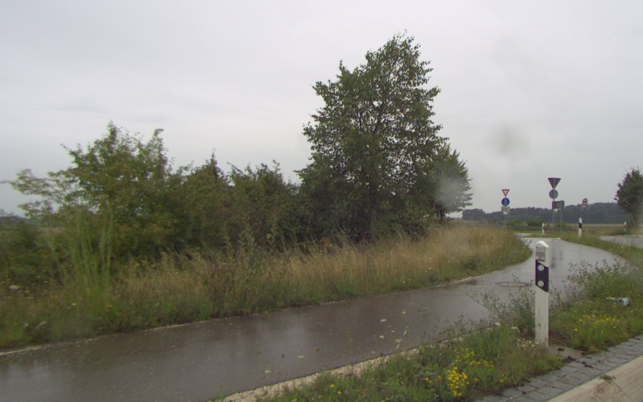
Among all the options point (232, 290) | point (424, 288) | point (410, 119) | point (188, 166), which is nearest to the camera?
point (232, 290)

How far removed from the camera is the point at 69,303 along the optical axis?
18.2ft

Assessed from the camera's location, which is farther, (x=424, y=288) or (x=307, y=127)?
(x=307, y=127)

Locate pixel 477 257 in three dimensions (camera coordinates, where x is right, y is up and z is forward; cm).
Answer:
(372, -129, 1091)

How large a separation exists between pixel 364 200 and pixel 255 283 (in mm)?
7671

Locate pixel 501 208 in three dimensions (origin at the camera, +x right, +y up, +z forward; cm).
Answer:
(1354, -56, 3444)

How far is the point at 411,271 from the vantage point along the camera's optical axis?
880cm

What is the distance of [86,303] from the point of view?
5564 mm

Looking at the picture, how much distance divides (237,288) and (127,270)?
3819 mm

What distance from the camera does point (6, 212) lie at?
9117mm

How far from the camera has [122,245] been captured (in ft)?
35.4

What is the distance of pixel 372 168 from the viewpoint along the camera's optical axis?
41.5 feet

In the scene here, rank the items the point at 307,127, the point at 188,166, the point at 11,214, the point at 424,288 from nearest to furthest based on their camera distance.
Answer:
the point at 424,288, the point at 11,214, the point at 188,166, the point at 307,127

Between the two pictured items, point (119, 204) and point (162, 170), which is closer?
point (119, 204)

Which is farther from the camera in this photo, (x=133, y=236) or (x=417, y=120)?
(x=417, y=120)

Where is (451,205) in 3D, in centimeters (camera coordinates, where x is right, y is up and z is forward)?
(909, -25, 3222)

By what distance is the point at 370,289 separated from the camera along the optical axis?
7676mm

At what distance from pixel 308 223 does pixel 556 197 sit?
23335 millimetres

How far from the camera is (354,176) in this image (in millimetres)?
12624

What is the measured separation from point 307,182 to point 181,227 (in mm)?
3837

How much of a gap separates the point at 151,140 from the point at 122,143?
653mm

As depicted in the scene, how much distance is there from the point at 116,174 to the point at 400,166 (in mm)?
7862

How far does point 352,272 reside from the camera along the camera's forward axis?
801 cm
